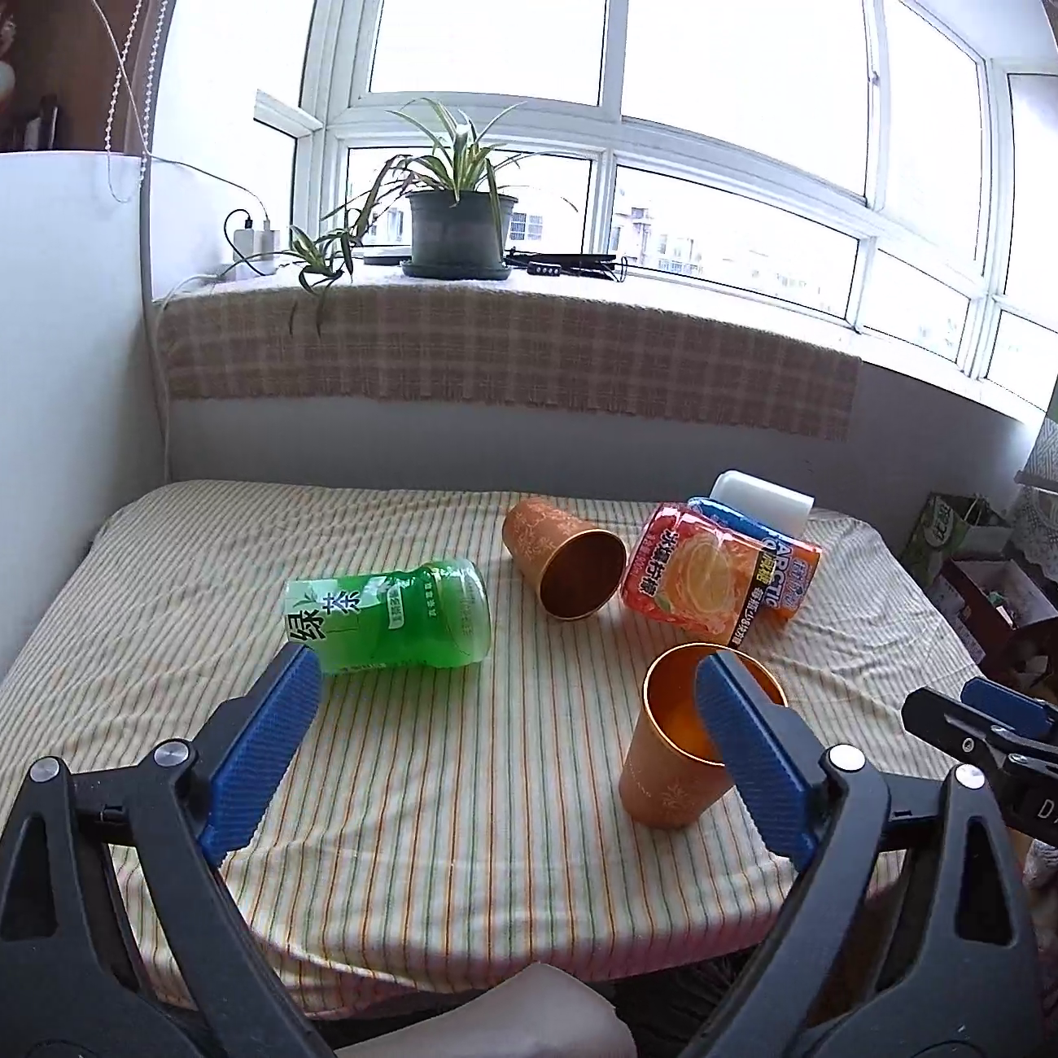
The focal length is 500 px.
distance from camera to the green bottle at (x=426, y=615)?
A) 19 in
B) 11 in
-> B
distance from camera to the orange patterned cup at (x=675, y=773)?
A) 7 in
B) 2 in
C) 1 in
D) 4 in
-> A
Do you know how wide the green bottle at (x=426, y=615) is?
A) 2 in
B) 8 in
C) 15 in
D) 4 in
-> A
